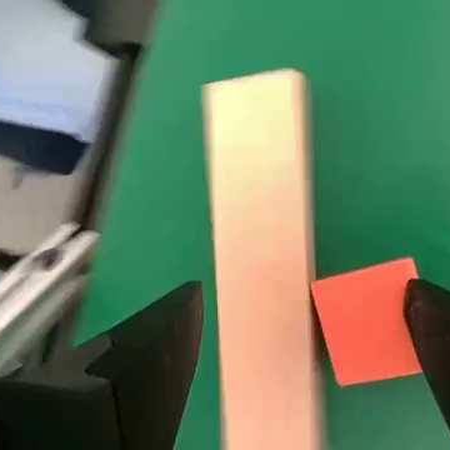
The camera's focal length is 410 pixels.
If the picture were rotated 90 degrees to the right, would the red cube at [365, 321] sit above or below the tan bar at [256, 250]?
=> Below.
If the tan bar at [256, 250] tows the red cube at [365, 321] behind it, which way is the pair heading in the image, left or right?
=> Left.
